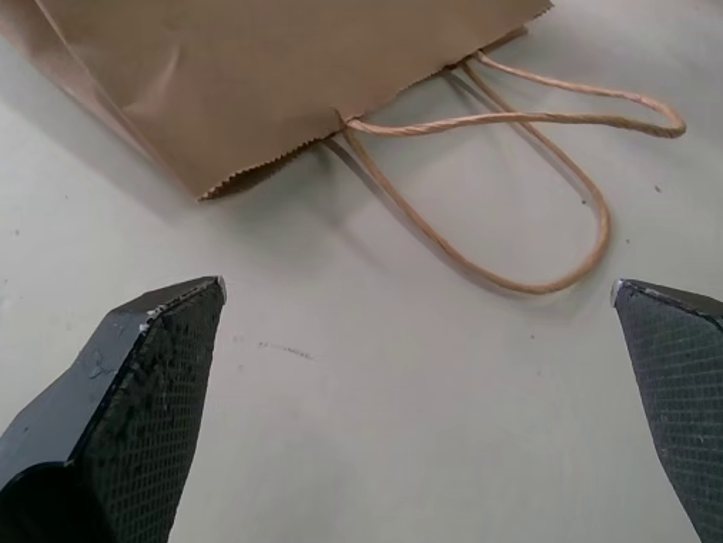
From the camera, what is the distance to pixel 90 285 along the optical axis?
14.7 cm

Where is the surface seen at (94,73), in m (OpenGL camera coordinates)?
(-0.078, 0.058, -0.163)

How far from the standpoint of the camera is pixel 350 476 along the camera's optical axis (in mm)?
135

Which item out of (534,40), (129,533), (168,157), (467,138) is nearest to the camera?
(129,533)

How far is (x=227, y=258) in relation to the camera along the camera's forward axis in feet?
0.525

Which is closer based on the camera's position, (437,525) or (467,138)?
(437,525)

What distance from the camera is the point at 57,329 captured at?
0.139m

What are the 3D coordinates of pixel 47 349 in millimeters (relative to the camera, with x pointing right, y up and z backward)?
(-76, -19, -136)

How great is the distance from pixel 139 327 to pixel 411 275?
0.112 meters

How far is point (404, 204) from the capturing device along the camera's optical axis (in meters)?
0.187

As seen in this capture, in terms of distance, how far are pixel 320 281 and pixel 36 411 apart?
0.106 meters

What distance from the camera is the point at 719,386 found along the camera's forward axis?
72 millimetres

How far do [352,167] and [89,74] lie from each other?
0.280ft

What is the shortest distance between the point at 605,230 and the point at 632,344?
0.124 meters

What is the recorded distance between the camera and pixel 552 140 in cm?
23.0

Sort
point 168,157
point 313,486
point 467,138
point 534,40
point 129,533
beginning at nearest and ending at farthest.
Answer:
point 129,533
point 313,486
point 168,157
point 467,138
point 534,40

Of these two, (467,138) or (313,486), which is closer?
(313,486)

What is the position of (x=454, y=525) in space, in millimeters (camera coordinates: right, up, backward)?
(23, -62, -137)

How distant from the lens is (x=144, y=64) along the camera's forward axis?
0.554 feet

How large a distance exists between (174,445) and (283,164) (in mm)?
124

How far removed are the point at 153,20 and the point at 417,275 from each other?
0.115m

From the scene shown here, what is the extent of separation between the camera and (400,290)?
0.170 meters

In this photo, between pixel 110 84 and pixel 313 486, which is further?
pixel 110 84
